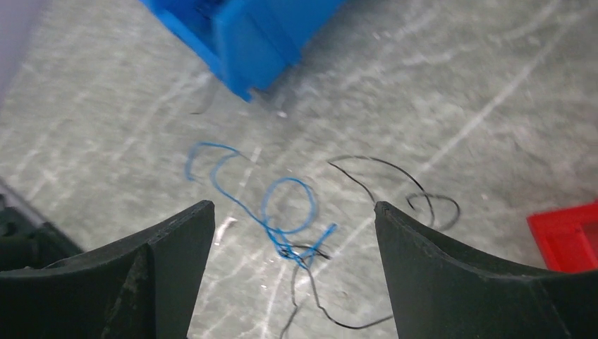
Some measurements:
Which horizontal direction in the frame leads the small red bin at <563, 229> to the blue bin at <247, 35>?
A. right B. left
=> B. left
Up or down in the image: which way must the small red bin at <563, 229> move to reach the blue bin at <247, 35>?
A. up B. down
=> A. up
